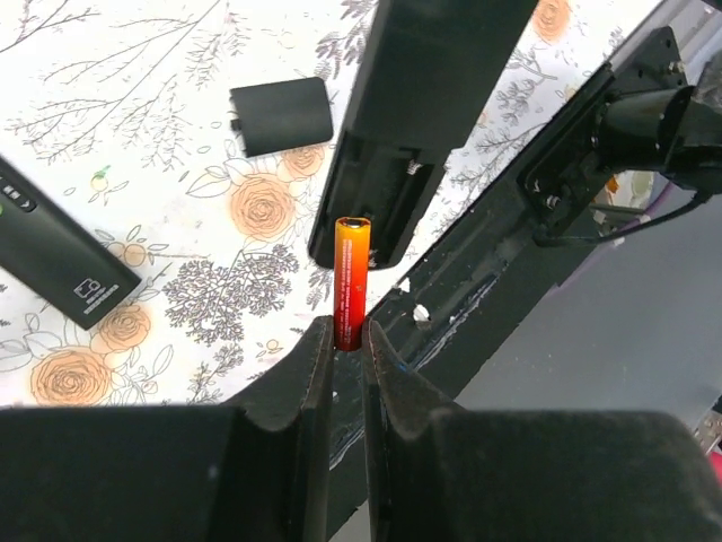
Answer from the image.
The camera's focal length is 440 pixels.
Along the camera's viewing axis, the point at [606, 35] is 35 centimeters out.
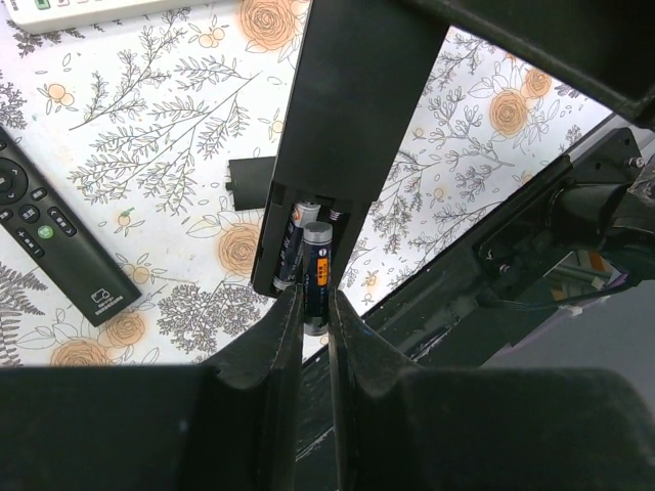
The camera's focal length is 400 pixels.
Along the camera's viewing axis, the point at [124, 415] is 3 centimeters out.
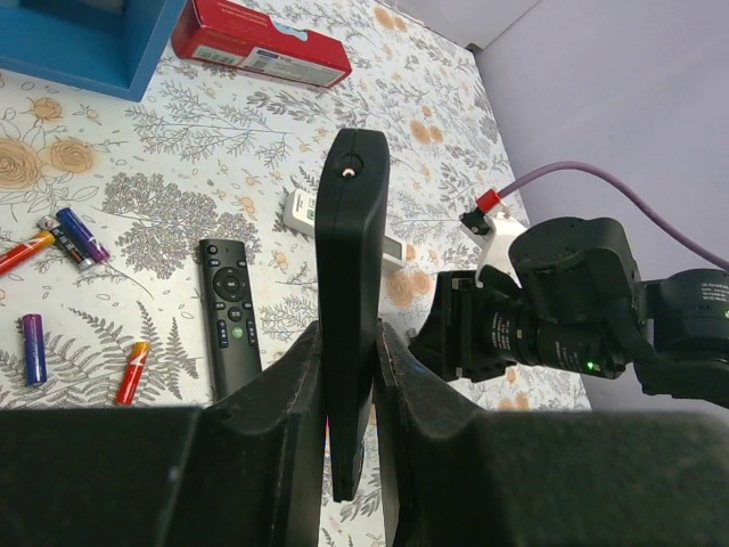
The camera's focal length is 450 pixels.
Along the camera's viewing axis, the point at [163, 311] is 33 centimeters out.
